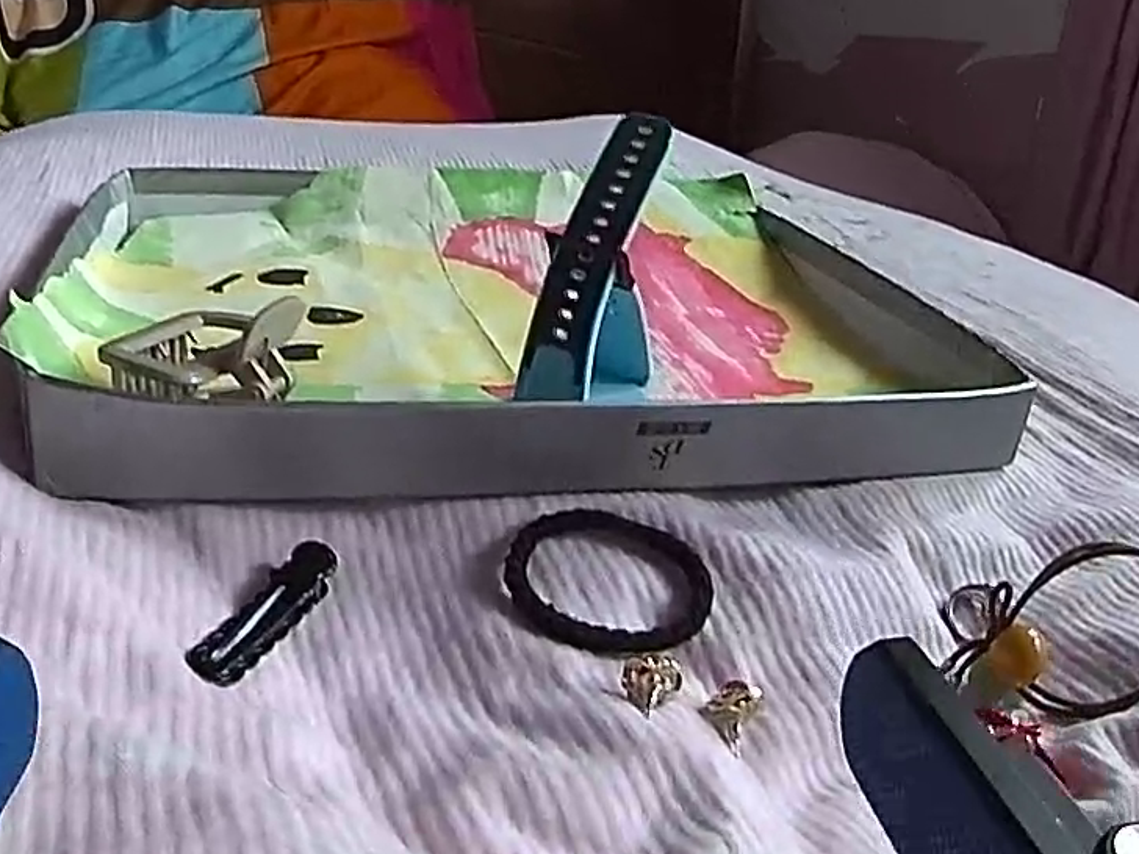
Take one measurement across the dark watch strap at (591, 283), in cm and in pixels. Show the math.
Real size: about 7.6 cm
Opposite edges: (580, 399), (604, 147)
Size in the image = sqrt((604 - 580)^2 + (399 - 147)^2) = 253 px
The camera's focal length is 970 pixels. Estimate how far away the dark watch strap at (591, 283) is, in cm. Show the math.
Distance = focal length * real size / size in the image = 970 * 7.6 / 253 = 29.1 cm
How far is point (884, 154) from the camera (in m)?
1.307
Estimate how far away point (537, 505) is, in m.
0.278
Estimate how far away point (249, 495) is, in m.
0.261
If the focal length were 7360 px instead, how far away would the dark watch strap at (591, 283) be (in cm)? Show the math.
Distance = focal length * real size / size in the image = 7360 * 7.6 / 253 = 221.1 cm
